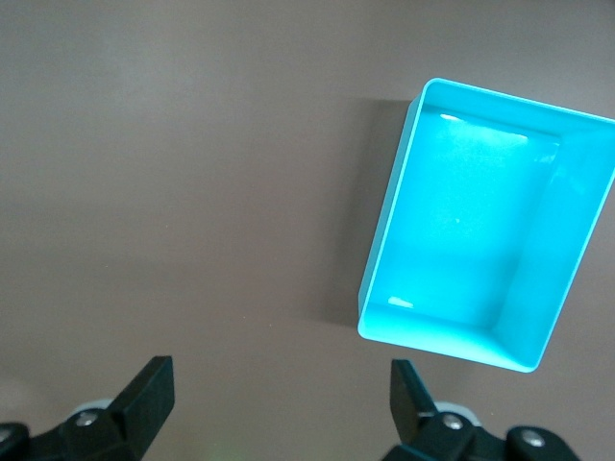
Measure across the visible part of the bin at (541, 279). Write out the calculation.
Physical span ≈ 32.0 cm
Edges: (454, 356), (523, 99)
Span in pixels = √((523 − 454)² + (356 − 99)²) = 266 px
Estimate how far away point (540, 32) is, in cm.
48.1
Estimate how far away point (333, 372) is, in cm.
59.6
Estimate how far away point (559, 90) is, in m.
0.49
